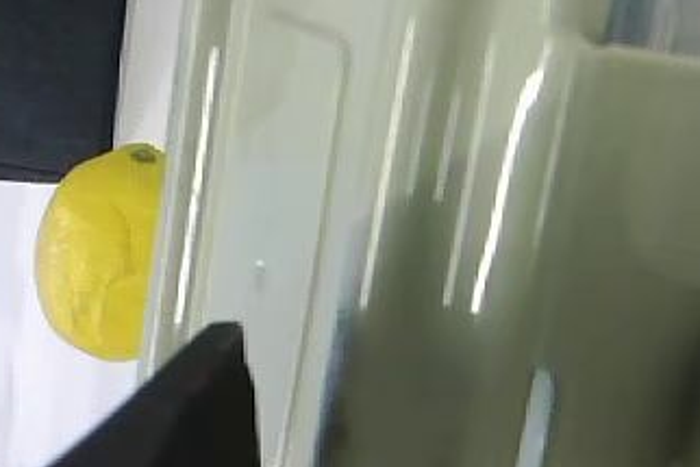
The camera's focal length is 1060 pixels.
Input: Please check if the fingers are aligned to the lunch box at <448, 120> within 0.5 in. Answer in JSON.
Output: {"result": false}
